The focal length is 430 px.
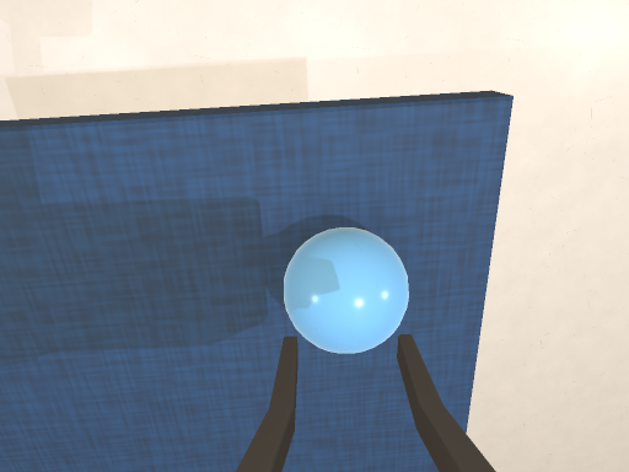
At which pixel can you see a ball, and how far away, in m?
(345, 290), 0.196 m

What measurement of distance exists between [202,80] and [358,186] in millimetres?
728

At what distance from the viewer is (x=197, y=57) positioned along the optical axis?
2.764 feet

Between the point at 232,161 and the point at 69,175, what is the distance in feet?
0.285

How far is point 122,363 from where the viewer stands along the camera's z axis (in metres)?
0.280

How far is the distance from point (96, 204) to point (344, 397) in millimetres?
207

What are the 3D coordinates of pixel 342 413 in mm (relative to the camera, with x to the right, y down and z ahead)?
(20, 130, 313)

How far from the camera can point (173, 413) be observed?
302 millimetres

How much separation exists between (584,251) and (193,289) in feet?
3.706

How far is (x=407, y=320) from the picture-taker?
0.924ft

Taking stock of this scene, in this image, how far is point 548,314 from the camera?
3.835ft

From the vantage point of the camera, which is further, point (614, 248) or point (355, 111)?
point (614, 248)

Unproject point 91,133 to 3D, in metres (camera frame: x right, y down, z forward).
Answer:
(-0.114, -0.053, 0.219)

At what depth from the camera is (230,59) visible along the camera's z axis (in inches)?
33.40

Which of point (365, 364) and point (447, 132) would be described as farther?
point (365, 364)

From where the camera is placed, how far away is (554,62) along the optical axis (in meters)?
0.892

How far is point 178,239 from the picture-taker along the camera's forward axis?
0.246m

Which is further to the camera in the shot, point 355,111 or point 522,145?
point 522,145
